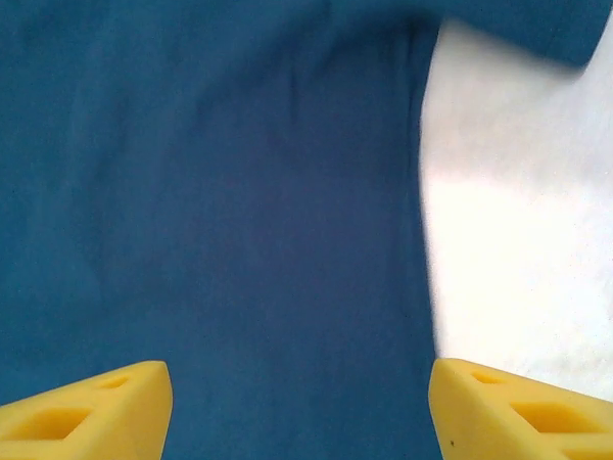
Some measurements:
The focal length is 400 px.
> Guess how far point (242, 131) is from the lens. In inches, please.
About 9.0in.
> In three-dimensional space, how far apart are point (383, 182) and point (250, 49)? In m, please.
It comes to 0.107m.
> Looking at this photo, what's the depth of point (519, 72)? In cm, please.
I'd say 22.5cm.
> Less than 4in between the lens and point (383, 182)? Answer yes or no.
No
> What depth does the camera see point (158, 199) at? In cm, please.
Close to 22.7cm.
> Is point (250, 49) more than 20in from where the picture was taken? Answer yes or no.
No
